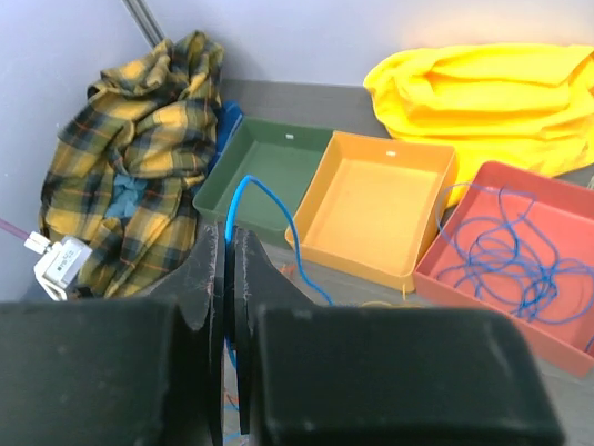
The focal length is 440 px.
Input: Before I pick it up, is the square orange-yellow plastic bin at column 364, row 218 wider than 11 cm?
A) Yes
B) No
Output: A
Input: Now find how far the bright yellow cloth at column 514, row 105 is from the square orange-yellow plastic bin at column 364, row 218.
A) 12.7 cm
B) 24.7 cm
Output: B
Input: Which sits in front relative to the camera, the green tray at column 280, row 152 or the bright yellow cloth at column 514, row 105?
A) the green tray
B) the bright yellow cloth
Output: B
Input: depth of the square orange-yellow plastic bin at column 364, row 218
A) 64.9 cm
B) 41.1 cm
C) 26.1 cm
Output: A
